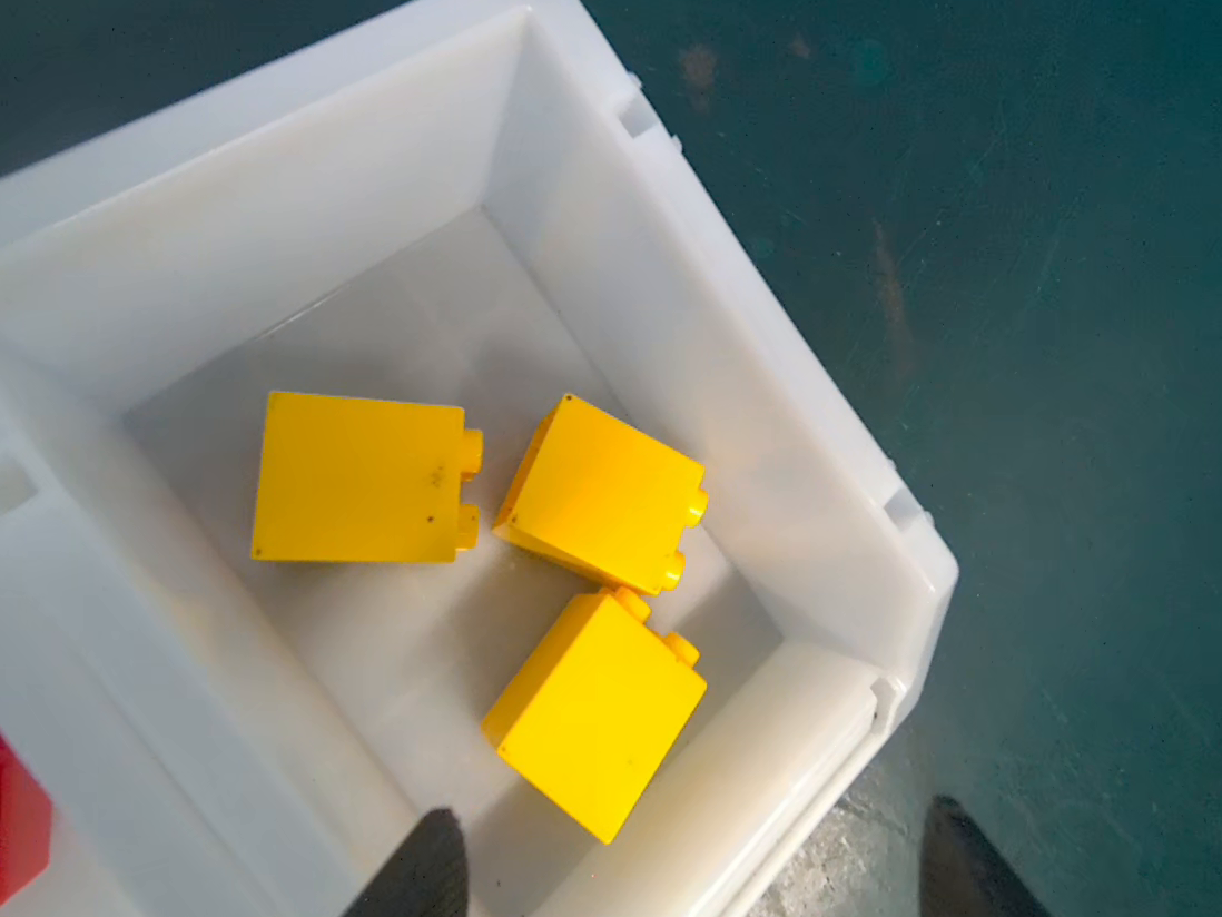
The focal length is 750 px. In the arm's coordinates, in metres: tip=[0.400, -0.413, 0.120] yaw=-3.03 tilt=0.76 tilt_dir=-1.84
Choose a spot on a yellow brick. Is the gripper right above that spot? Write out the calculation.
Yellow brick: at (365, 464)
Where the gripper would land: (572, 708)
Gap right in the image ≈ -0.045 m
Gap up in the image ≈ 0.046 m
Image right, in the arm's axes = (cos(yaw), sin(yaw)) = (cos(-3.03), sin(-3.03)) = (-0.994, -0.111)
Image up, in the arm's axes = (-sin(yaw), cos(yaw)) = (0.111, -0.994)
Move = gap right * image right + gap up * image up = -0.045 * (-0.994, -0.111) + 0.046 * (0.111, -0.994) = (0.050, -0.041) m
Goal = tip + move = (0.400, -0.413) + (0.050, -0.041) = (0.450, -0.454) m
Distance to move = sqrt(0.050^2 + (-0.041)^2) = 0.065 m
Lined up (within 0.02 m)? 0.065 >= 0.02, so no
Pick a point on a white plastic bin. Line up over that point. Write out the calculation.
White plastic bin: at (425, 218)
Where the gripper would land: (572, 708)
Gap right in the image ≈ -0.037 m
Gap up in the image ≈ 0.106 m
Image right, in the arm's axes = (cos(yaw), sin(yaw)) = (cos(-3.03), sin(-3.03)) = (-0.994, -0.111)
Image up, in the arm's axes = (-sin(yaw), cos(yaw)) = (0.111, -0.994)
Move = gap right * image right + gap up * image up = -0.037 * (-0.994, -0.111) + 0.106 * (0.111, -0.994) = (0.049, -0.101) m
Goal = tip + move = (0.400, -0.413) + (0.049, -0.101) = (0.449, -0.514) m
Distance to move = sqrt(0.049^2 + (-0.101)^2) = 0.112 m
Lined up before moving (within 0.02 m)? 0.112 >= 0.02, so no
